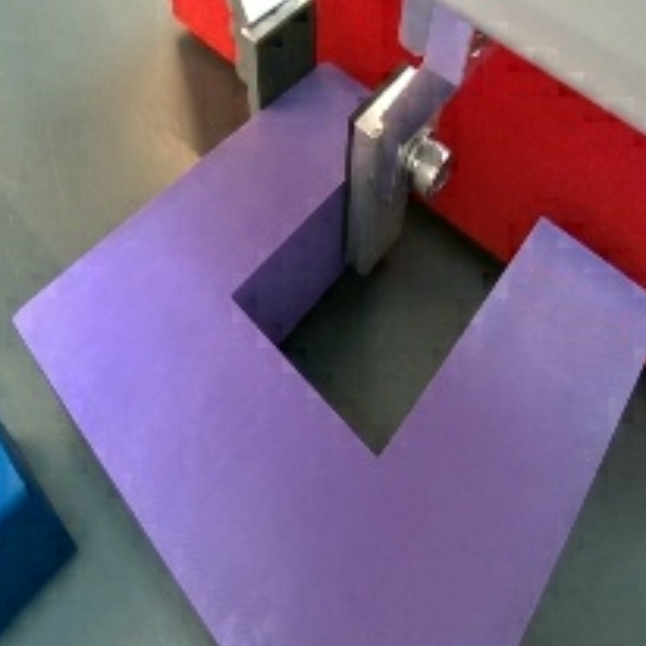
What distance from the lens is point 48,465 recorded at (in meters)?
0.118

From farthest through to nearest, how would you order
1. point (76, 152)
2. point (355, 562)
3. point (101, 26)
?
point (101, 26) > point (76, 152) > point (355, 562)

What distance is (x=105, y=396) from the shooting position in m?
0.101

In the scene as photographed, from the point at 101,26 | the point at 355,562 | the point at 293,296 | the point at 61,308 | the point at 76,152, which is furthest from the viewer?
the point at 101,26

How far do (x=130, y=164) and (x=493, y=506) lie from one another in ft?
0.461

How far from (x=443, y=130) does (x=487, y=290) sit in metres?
0.039

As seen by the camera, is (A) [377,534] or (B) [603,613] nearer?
(A) [377,534]

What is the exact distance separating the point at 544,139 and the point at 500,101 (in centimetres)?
1.3

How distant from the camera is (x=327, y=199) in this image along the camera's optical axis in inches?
5.18

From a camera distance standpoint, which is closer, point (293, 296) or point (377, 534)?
point (377, 534)

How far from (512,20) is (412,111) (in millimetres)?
57

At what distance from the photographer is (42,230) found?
5.96 inches

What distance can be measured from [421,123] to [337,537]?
78 mm

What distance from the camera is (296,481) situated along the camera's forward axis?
0.312 ft

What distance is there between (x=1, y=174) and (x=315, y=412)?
0.135 metres

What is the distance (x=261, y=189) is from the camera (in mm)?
131

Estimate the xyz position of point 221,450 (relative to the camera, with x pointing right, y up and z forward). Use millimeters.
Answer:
(-20, -19, 97)

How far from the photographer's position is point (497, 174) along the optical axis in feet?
0.456

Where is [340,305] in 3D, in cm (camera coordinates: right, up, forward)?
(0.5, 0.4, 14.6)

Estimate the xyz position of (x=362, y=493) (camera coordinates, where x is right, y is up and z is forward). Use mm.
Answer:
(7, -24, 94)

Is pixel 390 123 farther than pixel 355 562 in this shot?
Yes

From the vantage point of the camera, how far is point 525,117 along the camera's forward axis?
126 mm

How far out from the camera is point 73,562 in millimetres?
109
